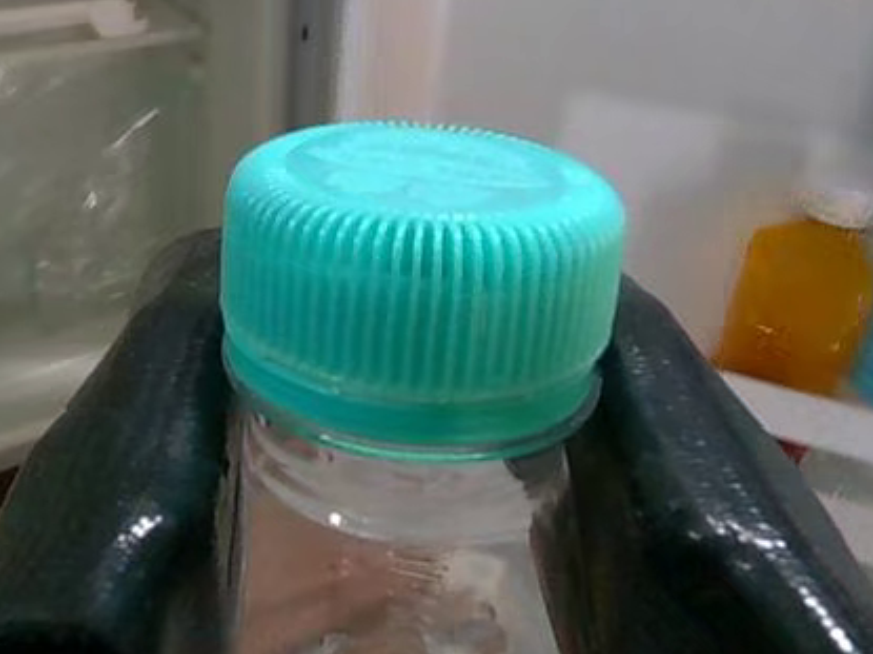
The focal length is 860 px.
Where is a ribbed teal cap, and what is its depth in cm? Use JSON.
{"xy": [419, 276], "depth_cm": 5.8}
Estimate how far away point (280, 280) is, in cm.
6.3
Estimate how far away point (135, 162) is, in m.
0.583
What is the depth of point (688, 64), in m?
0.379
